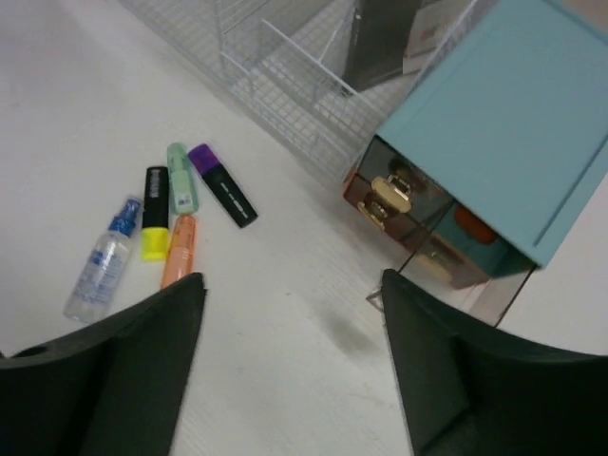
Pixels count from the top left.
Question: Does the yellow cap at [155, 237] come before or after the image centre in a left-to-right scan?
Answer: Before.

Question: In the camera's view, would moving the gripper a little to the left bring it sideways nearer to the yellow cap at [155, 237]?
Answer: Yes.

